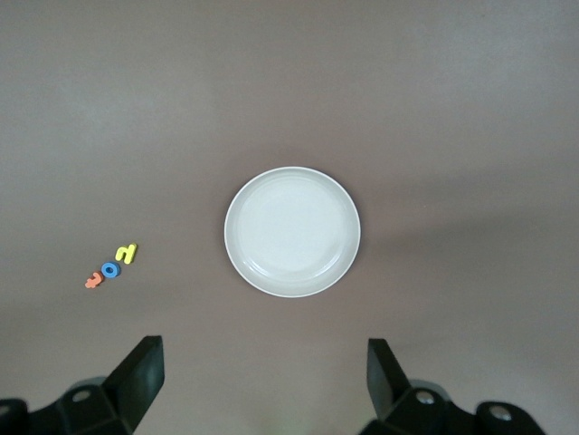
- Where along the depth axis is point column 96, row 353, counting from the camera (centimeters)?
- Approx. 58.4 cm
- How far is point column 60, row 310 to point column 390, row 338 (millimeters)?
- Approx. 542 mm
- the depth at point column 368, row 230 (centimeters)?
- Approx. 53.3 cm
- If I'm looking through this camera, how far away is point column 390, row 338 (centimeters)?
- Approx. 57.8 cm
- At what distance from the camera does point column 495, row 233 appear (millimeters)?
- Approx. 534 mm
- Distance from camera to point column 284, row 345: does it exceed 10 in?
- Yes
